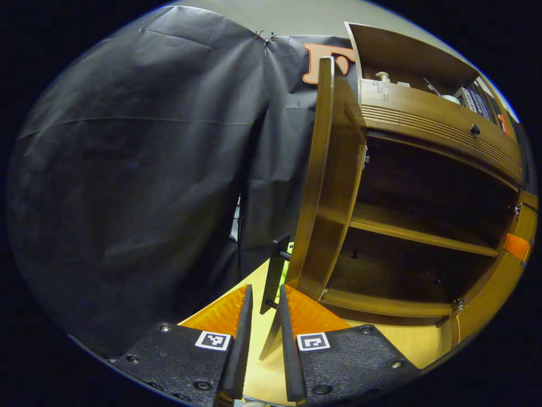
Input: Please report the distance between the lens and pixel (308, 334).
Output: 6.0 cm
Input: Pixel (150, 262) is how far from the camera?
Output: 40.3 cm
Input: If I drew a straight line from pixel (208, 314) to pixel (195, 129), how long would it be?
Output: 47.3 cm
